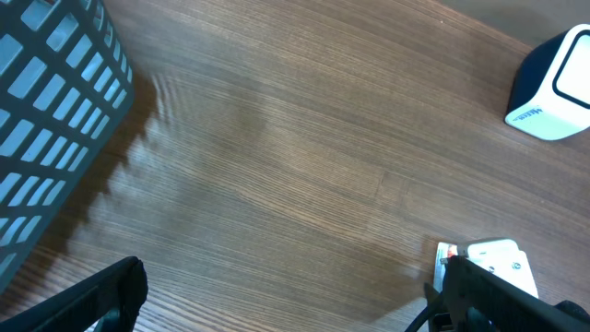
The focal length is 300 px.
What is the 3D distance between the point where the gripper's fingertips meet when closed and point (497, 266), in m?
0.224

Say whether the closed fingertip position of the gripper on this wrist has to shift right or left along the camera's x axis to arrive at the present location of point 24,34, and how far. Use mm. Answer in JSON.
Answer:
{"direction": "left", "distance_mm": 149}

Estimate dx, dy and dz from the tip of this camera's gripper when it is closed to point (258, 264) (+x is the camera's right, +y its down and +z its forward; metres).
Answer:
(-0.041, 0.077, 0.244)

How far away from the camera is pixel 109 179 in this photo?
0.330m

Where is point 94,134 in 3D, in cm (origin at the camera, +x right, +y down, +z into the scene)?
(-19.2, -3.1, 28.4)

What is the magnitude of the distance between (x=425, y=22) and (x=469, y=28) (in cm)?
7.3

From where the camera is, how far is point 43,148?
0.222 meters

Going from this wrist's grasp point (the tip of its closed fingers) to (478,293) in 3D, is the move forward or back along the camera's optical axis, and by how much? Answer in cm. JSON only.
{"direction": "back", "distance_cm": 1.8}

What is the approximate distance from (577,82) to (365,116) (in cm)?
26.3

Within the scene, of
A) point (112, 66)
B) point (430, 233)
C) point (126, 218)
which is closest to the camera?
point (112, 66)

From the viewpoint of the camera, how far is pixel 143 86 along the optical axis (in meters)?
0.354

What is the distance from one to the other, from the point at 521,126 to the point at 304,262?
361 millimetres

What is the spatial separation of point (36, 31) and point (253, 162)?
22.5 cm

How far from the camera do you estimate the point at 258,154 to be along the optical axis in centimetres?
36.2

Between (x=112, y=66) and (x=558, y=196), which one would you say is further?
(x=558, y=196)

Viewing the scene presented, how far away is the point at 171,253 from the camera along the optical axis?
32.7 centimetres

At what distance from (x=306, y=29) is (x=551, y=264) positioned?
0.456m

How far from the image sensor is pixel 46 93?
198 mm

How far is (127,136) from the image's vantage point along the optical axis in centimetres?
34.1

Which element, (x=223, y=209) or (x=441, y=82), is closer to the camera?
(x=223, y=209)

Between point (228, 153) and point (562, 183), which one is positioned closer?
point (228, 153)

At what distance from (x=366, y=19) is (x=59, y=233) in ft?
1.507

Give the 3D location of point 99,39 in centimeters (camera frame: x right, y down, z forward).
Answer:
(-14.9, -9.7, 22.5)

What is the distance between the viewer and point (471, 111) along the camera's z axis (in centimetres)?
42.1

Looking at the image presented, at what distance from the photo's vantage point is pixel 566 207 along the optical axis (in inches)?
16.42

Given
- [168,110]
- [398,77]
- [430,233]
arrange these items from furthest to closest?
[398,77] > [430,233] > [168,110]

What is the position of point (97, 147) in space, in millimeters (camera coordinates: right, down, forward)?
(-209, -21, 314)
